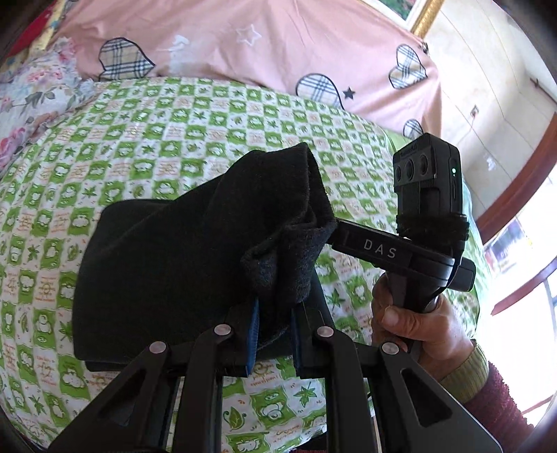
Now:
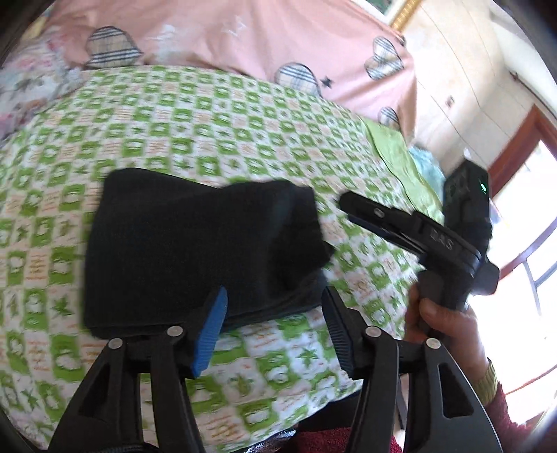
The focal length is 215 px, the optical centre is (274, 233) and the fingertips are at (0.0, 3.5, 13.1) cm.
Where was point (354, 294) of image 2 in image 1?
[363, 332]
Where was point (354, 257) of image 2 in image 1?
[367, 291]
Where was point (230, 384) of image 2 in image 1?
[224, 417]
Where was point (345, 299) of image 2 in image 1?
[352, 336]
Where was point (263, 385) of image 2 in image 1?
[256, 420]
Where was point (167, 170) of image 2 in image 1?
[175, 195]
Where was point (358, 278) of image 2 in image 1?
[368, 314]
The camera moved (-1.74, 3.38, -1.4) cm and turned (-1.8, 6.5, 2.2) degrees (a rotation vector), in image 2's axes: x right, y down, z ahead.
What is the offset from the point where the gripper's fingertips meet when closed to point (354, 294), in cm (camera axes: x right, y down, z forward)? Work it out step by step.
In image 1: (363, 332)
Lens distortion: too large to triangulate
Estimated depth: about 27.0 cm
Right of the camera: about 11.0 cm
Down from the camera: about 8.3 cm
From the fingertips = (right, down, depth) - fingertips = (11.0, 8.3, 27.0) - (0.0, 3.5, 13.1) = (11.0, 4.8, 13.9) cm
Would closing now pinch that exact spot? no
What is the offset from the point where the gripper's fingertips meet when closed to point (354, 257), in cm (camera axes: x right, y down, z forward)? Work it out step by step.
In image 1: (367, 291)
Lens distortion: too large to triangulate
Estimated depth: about 30.8 cm
Right of the camera: about 12.1 cm
Down from the camera: about 3.5 cm
From the fingertips = (right, down, depth) - fingertips = (12.1, 3.5, 30.8) - (0.0, 3.5, 13.1) = (12.1, 0.0, 17.7) cm
Would closing now pinch that exact spot? no
